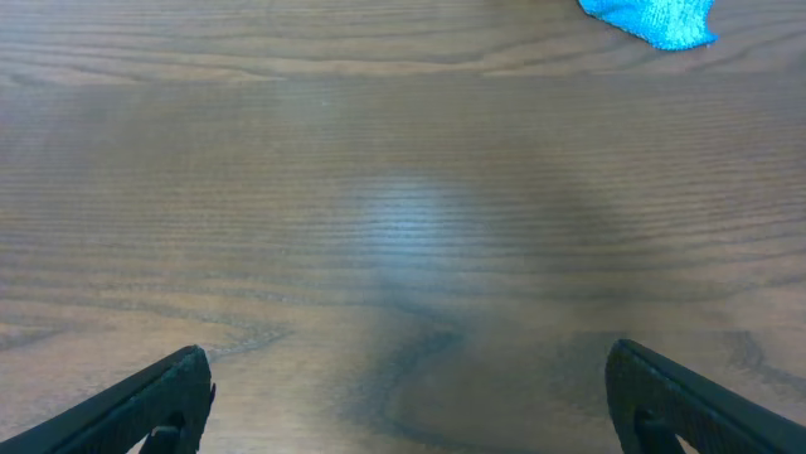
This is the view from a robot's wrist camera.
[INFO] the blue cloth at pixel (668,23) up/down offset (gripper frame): 8.2 centimetres up
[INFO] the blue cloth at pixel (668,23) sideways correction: 18.7 centimetres right
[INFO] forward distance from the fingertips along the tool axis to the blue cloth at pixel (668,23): 24.6 centimetres
